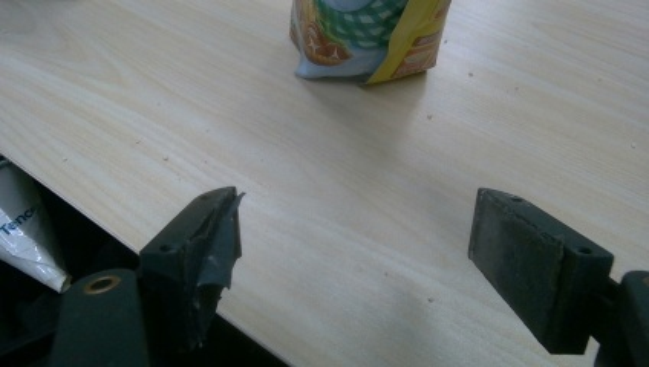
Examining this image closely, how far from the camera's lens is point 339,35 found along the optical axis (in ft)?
0.457

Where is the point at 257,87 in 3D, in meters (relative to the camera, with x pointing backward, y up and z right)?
(-0.180, 0.052, -0.035)

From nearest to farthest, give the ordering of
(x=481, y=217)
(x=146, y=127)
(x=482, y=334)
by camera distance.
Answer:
(x=481, y=217) → (x=482, y=334) → (x=146, y=127)

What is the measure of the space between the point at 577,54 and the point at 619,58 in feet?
0.076

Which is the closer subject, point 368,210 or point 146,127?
point 368,210

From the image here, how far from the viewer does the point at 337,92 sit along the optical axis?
0.180 metres

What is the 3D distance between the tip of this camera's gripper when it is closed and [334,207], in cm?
3.4

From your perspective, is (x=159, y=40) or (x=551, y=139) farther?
(x=159, y=40)

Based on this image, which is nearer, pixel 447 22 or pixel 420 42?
pixel 420 42

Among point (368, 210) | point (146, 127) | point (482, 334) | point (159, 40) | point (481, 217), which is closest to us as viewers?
point (481, 217)

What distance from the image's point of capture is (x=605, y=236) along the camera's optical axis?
14.1 cm

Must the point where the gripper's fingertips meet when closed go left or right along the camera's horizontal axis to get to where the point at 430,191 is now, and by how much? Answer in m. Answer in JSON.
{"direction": "right", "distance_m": 0.040}

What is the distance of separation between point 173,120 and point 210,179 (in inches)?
1.69

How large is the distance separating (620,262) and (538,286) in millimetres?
97

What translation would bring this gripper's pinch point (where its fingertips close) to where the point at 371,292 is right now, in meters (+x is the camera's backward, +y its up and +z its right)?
(-0.016, -0.034, 0.009)

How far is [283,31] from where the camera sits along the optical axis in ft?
0.670

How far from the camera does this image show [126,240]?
5.39 inches

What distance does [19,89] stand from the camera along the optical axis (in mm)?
178

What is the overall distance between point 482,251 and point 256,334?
82 mm

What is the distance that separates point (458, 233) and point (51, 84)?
0.732ft

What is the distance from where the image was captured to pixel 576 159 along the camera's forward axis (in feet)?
0.527

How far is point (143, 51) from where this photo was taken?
0.636 feet

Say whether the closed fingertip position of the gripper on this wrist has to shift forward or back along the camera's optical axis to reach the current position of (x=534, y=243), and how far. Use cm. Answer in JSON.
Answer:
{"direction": "back", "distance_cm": 3.8}

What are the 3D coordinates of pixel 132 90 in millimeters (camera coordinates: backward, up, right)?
(-178, 51, -103)

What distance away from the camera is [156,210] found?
0.472 ft

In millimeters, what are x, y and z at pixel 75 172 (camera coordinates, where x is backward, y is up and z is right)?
(-153, 6, -115)

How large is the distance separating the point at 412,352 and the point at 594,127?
0.493 feet
